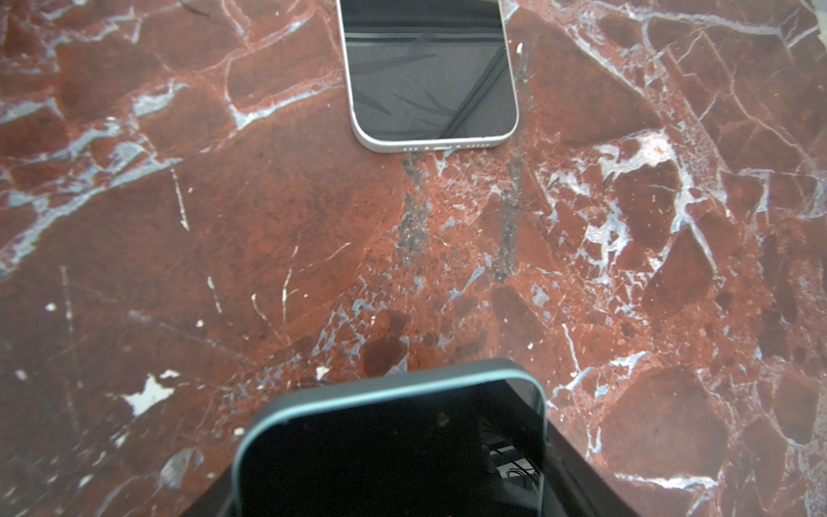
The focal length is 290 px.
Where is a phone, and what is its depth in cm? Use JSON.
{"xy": [432, 94], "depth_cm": 11.9}
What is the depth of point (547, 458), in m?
0.073
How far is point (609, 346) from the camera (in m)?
0.132
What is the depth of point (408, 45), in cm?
11.9
